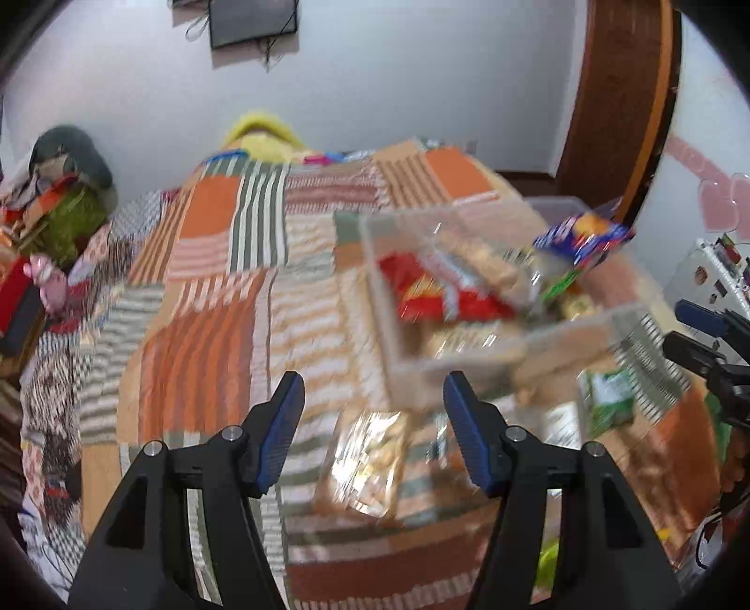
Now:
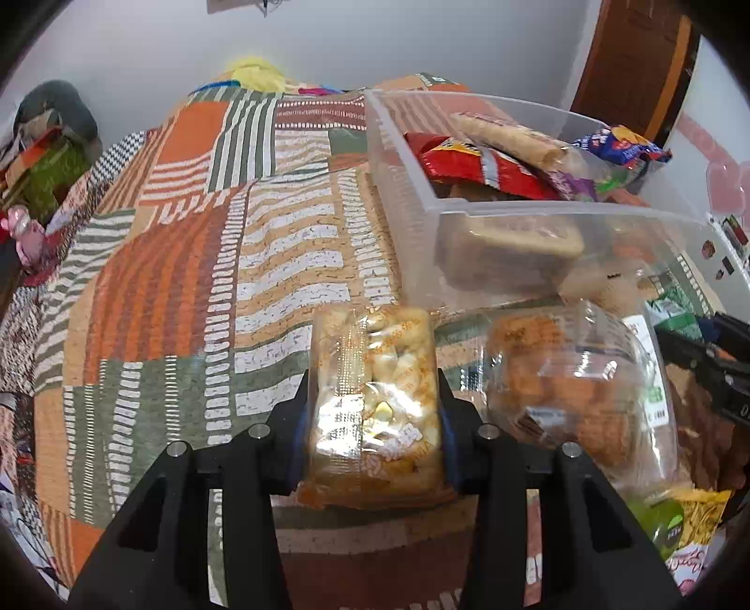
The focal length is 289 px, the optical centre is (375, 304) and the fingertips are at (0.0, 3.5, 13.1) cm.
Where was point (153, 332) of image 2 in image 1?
[207, 412]
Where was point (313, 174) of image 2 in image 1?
[322, 272]
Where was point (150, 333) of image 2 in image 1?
[204, 413]
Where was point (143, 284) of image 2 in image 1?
[191, 371]
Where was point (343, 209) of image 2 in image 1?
[347, 318]
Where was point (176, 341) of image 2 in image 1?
[227, 420]
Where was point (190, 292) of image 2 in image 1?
[233, 383]
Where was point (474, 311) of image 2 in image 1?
[441, 403]
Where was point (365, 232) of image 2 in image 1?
[364, 340]
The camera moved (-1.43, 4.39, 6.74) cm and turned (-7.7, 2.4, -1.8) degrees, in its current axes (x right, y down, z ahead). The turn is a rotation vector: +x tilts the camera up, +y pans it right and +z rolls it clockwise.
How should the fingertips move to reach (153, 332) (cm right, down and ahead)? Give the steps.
Same point in image 1: (207, 412)
Lens distortion: too large to triangulate
Depth by eye ≈ 14.9 cm
Right of the camera ≈ -14.7 cm
Down from the camera ≈ 1.9 cm
Offset = (right, down, depth) − fingertips = (-14.7, 1.9, 14.9) − (0.0, 3.5, 13.1) = (-14.7, -1.6, 1.8) cm
Between the fingers? no
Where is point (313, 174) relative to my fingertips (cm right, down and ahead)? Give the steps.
Same point in image 1: (322, 272)
Lens distortion: too large to triangulate
Depth by eye ≈ 25.7 cm
Right of the camera ≈ -6.1 cm
Down from the camera ≈ -12.6 cm
Offset = (right, down, depth) − fingertips = (-6.1, -12.6, 25.7) − (0.0, 3.5, 13.1) = (-6.1, -16.1, 12.6) cm
Between the fingers? no
